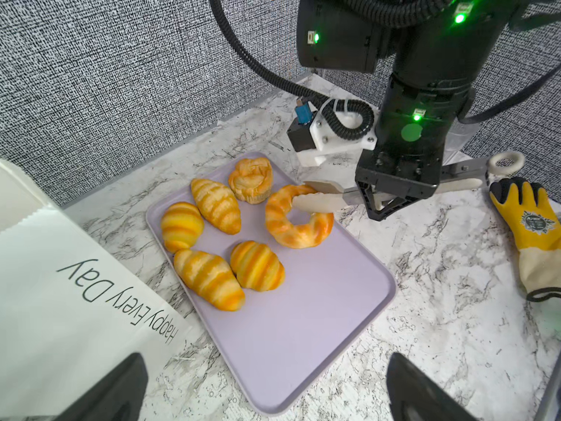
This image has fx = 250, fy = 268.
In which direction and by how much should the end effector translate sideways to align with the lilac tray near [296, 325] (millimetres)? Number only. Count right as positive.
50
Operator check: the white paper bag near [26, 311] left or right of TCP?
left
The white paper bag — how far ahead of the fingertips along the approach axis (millimetres)? Number only.
49
